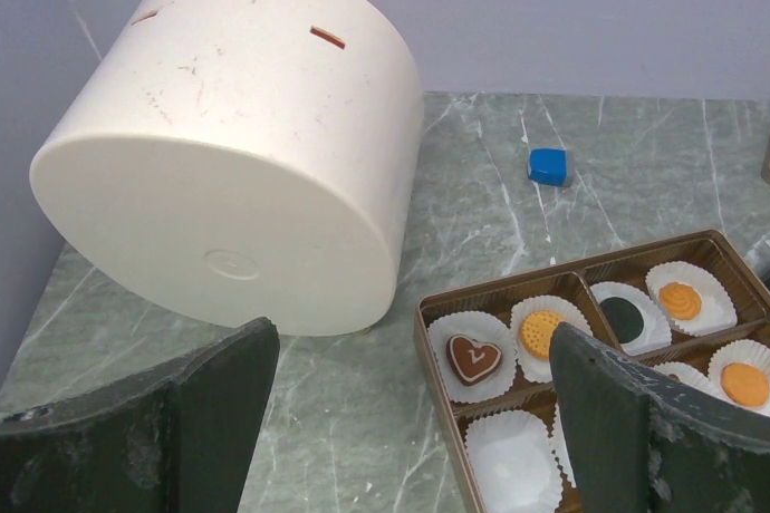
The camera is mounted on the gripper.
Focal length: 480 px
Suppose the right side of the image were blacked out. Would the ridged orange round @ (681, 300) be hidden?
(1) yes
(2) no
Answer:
1
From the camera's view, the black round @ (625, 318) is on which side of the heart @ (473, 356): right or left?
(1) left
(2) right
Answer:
2
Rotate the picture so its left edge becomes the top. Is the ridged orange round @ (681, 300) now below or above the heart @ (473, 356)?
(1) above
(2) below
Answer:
2
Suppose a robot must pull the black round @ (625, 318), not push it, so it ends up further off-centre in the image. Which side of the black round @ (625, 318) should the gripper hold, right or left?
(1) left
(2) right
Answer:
2
